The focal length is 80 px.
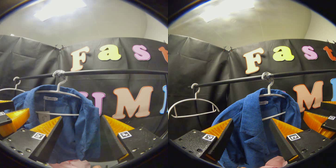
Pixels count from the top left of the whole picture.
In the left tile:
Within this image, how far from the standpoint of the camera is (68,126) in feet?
0.828

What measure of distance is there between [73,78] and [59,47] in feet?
2.719

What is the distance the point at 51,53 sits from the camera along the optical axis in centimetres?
92.7

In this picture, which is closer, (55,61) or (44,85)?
(44,85)

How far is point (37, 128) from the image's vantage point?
0.071 meters

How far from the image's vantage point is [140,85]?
1.588ft

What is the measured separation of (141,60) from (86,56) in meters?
0.627

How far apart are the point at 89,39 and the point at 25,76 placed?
3.255 feet

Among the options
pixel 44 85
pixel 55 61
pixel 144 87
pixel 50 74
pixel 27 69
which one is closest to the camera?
pixel 44 85

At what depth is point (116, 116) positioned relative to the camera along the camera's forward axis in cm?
51.4

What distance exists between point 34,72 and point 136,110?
1063 mm

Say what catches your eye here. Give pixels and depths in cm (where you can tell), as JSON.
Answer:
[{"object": "white hanger", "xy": [59, 92]}, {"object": "blue shirt", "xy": [62, 121]}, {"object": "black rail", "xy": [109, 71], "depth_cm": 23.7}]

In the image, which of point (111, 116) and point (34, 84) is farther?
point (34, 84)

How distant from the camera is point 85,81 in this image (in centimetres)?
71.7

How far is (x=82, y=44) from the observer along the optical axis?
0.912 m

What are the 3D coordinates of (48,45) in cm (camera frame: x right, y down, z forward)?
(-54.7, -68.4, 89.9)

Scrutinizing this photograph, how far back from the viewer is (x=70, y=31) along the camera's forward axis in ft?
3.202

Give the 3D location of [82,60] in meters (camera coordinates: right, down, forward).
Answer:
(-0.019, -0.313, 0.820)
